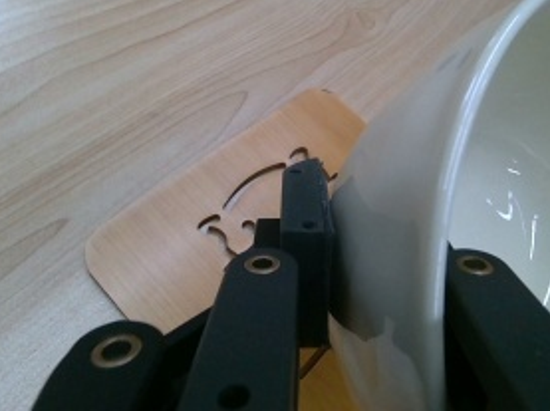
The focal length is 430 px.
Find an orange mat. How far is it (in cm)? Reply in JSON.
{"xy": [181, 253], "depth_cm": 16.1}
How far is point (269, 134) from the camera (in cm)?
19.9
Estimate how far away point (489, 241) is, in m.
0.172
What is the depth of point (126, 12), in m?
0.213
